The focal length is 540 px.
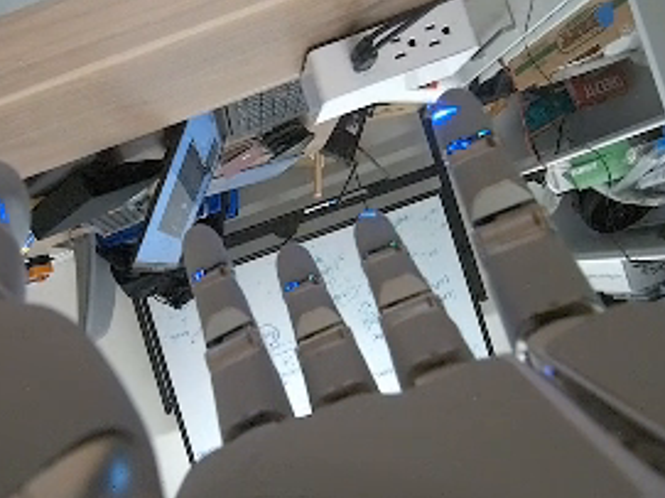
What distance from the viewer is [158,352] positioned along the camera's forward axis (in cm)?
196.4

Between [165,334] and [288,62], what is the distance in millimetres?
1653

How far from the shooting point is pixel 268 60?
457 mm

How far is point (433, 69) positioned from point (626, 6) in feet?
3.83

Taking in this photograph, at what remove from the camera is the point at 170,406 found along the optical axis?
199.9cm

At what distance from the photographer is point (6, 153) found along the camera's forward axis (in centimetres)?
41.2

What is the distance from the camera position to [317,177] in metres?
1.89

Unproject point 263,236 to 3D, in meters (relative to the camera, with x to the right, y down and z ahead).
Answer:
(-0.265, -0.041, 1.990)

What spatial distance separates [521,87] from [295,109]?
120.1cm

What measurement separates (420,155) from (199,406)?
1.22 m

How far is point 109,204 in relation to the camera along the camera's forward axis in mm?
700

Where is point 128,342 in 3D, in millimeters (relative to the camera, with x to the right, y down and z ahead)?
(-817, 342, 2054)

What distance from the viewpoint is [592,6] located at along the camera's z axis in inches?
59.52

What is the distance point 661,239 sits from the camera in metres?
1.79

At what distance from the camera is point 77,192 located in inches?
24.39

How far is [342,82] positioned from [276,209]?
1.56 meters

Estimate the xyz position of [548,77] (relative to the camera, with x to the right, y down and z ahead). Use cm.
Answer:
(59.7, -45.1, 170.4)
